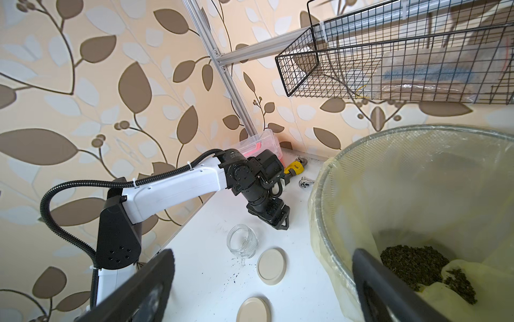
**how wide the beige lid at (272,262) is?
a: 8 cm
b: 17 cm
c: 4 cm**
a

